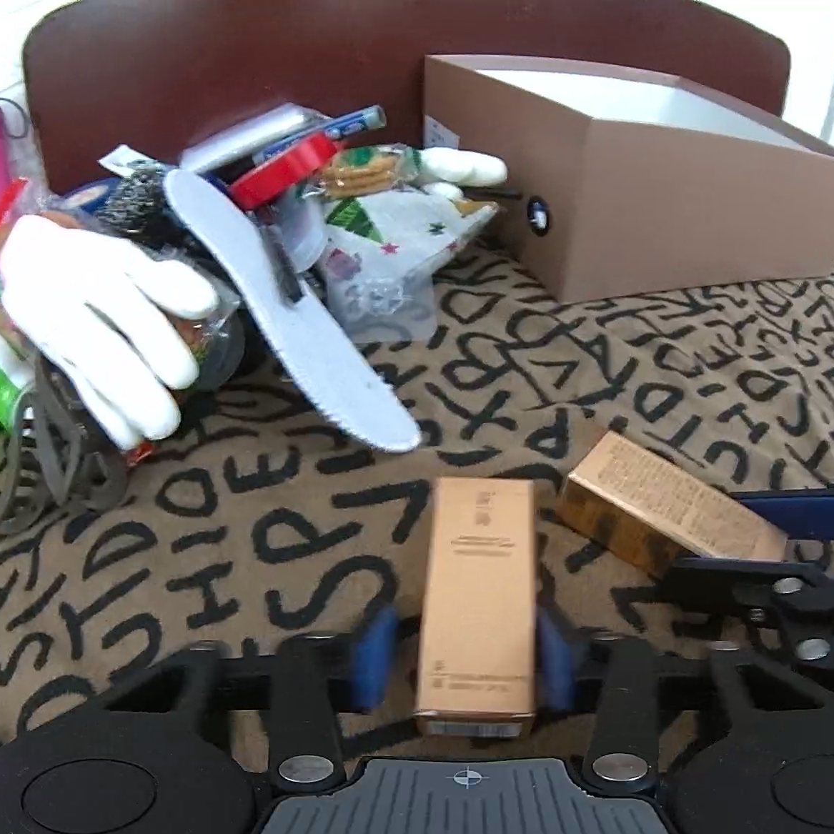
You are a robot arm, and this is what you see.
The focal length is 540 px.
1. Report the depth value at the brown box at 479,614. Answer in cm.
14.6 centimetres
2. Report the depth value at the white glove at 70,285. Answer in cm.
16.7 centimetres
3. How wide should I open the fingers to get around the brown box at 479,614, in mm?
31 millimetres
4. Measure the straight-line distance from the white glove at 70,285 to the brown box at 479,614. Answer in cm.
20.8 centimetres
